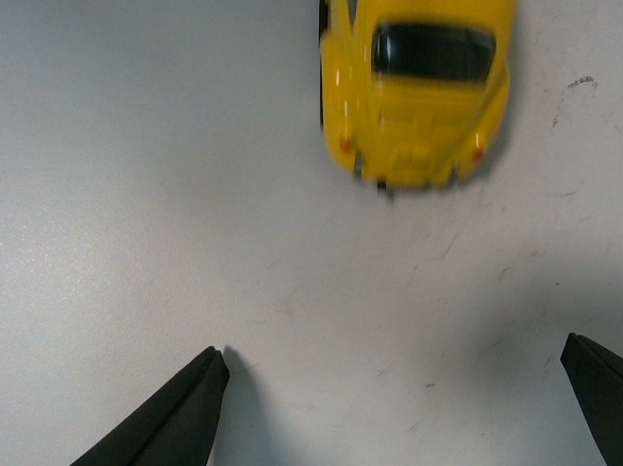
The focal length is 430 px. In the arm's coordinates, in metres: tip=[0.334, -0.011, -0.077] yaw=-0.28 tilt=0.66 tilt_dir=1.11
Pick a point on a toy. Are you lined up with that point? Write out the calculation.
Toy: at (416, 91)
Going straight down, the gripper lands at: (367, 351)
Offset right in the picture ≈ 0.003 m
Offset up in the picture ≈ 0.055 m
Picture right, in the arm's axes = (cos(yaw), sin(yaw)) = (cos(-0.28), sin(-0.28)) = (0.961, -0.276)
Picture up, in the arm's axes = (-sin(yaw), cos(yaw)) = (0.276, 0.961)
Move = offset right · picture right + offset up · picture up = 0.003 · (0.961, -0.276) + 0.055 · (0.276, 0.961) = (0.018, 0.052) m
Goal = tip + move = (0.334, -0.011) + (0.018, 0.052) = (0.352, 0.041) m
Distance to move = √(0.018² + 0.052²) = 0.055 m
Lined up (within 0.02 m)? 0.055 ≥ 0.02, so no
